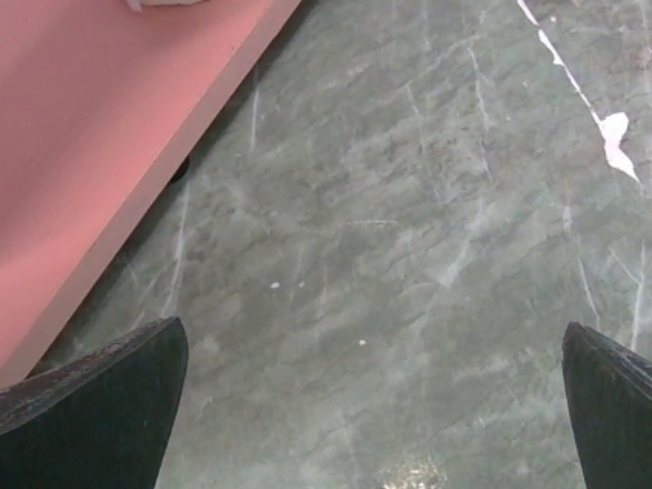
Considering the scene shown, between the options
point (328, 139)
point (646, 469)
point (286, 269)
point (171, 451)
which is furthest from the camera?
point (328, 139)

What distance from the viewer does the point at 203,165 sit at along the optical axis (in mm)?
309

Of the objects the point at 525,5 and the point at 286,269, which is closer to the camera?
the point at 286,269

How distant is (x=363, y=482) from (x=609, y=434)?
13.5 cm

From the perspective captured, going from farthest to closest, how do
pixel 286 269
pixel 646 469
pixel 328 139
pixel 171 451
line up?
1. pixel 328 139
2. pixel 286 269
3. pixel 171 451
4. pixel 646 469

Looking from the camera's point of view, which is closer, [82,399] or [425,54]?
[82,399]

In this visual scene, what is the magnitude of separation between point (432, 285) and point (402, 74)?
0.348 ft

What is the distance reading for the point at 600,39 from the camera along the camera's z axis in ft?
0.941

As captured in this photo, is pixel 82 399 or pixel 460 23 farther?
pixel 460 23

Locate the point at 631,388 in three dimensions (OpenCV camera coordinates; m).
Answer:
(0.048, 0.023, 0.100)

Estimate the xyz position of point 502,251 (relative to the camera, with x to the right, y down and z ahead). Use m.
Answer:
(0.069, 0.003, 0.254)

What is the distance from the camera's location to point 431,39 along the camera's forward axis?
0.310 m

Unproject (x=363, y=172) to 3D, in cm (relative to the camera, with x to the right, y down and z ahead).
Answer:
(1.7, -3.1, 28.6)

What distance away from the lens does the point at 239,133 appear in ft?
1.025

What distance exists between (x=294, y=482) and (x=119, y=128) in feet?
0.536

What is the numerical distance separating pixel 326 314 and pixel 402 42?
138 mm

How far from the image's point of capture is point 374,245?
0.269 metres

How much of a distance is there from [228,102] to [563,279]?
0.176 meters

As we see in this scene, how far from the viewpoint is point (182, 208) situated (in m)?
0.301

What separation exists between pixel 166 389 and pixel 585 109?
0.698ft

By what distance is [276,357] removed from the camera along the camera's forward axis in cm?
25.9

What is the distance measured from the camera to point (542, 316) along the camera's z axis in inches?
9.40

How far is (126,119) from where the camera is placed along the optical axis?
0.965 feet
